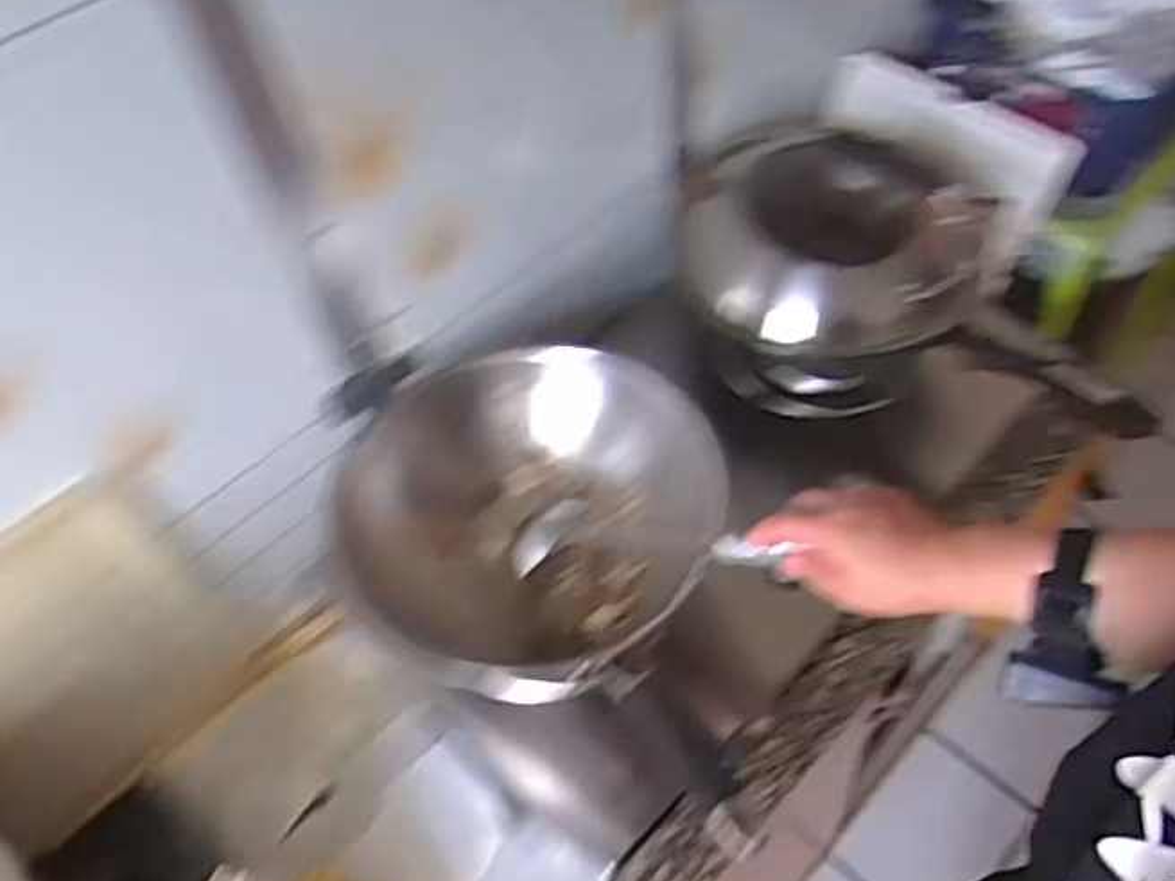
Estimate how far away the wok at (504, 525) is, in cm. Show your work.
Edges: (326, 525), (726, 525)
Actual size ~ 30.7 cm
Size in the image = 726 - 326 = 400 px
Focal length ~ 1010 px
Depth = focal length * actual size / size in the image = 1010 * 30.7 / 400 = 77.5 cm
